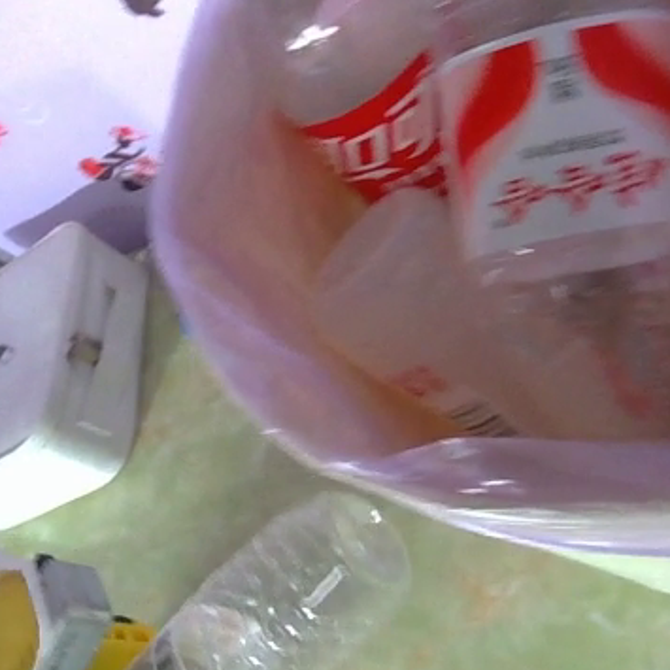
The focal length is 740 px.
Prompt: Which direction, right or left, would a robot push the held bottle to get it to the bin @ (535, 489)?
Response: right

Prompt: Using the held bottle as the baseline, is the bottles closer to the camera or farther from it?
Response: closer

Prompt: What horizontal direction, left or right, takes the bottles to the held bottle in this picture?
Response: left

